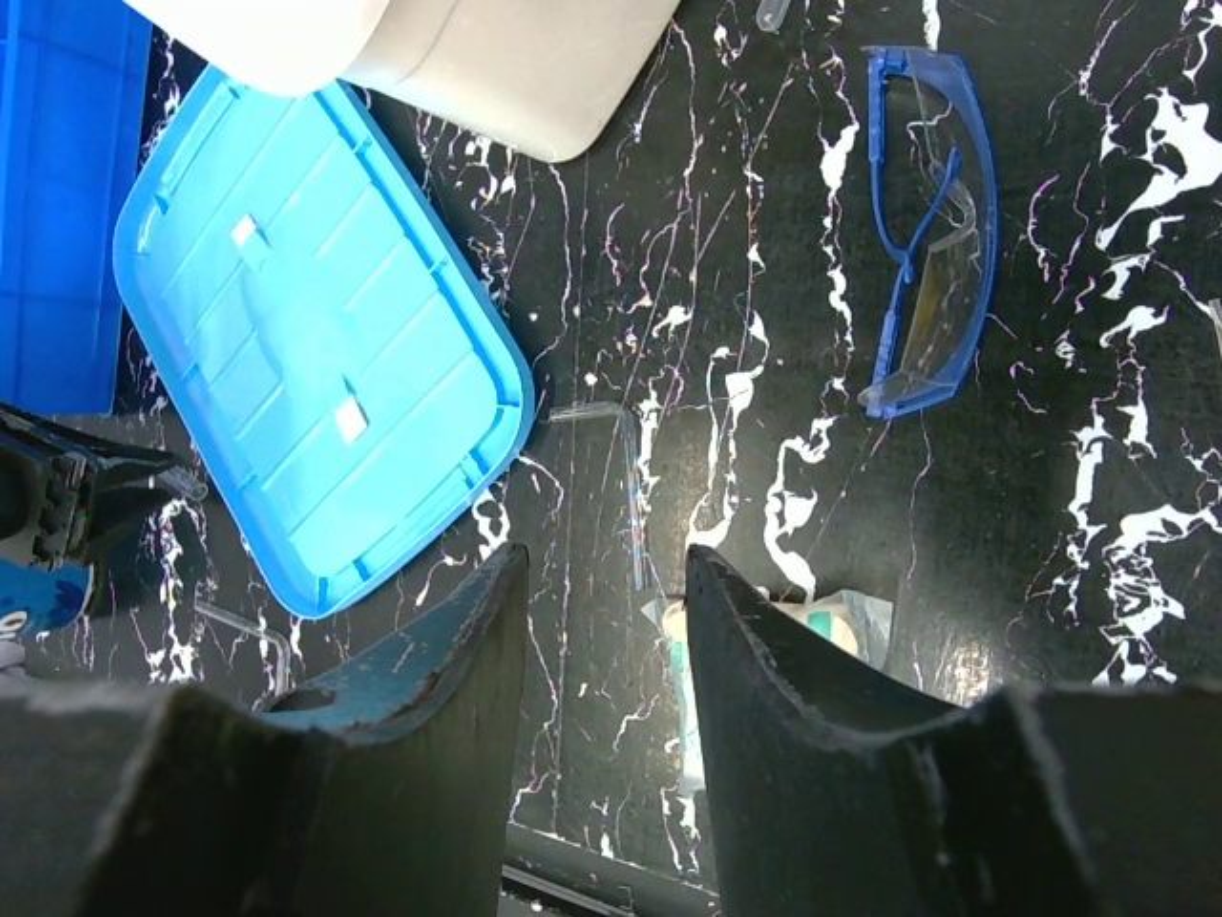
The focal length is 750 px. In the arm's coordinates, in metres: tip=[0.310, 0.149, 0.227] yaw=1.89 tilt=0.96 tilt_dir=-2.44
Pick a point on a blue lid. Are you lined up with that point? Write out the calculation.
Blue lid: pixel (346, 377)
Spot straight below the gripper: (839, 505)
Error right in the image ≈ -0.288 m
Error up in the image ≈ 0.073 m
Image right, in the arm's axes = (cos(yaw), sin(yaw)) = (cos(1.89), sin(1.89)) = (-0.314, 0.949)
Image up, in the arm's axes = (-sin(yaw), cos(yaw)) = (-0.949, -0.314)
Move = error right × image right + error up × image up = -0.288 × (-0.314, 0.949) + 0.073 × (-0.949, -0.314) = (0.021, -0.296) m
Goal = tip + move = (0.310, 0.149) + (0.021, -0.296) = (0.331, -0.147) m
Length of the move = √(0.021² + (-0.296)²) = 0.297 m
Lined up (within 0.02 m)? 0.297 ≥ 0.02, so no
